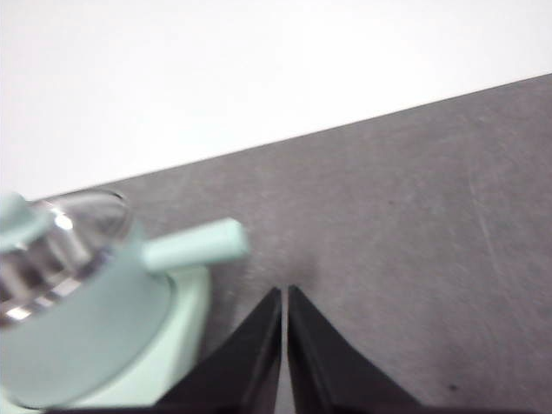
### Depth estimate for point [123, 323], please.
Roughly 0.297 m from the viewpoint.

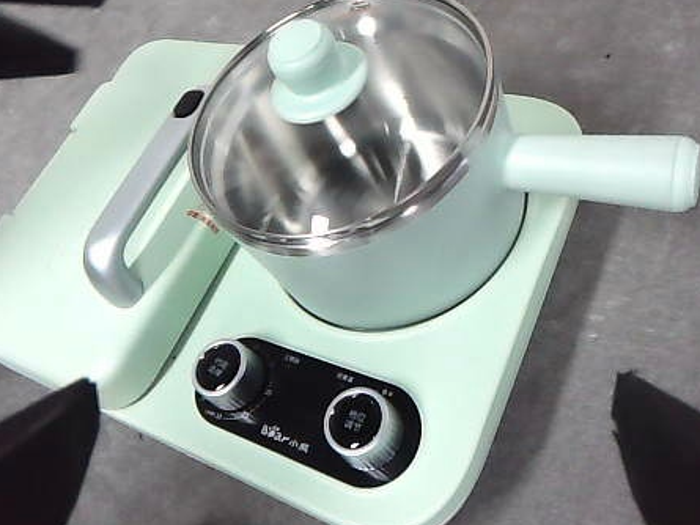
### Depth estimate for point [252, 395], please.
Roughly 0.375 m from the viewpoint.

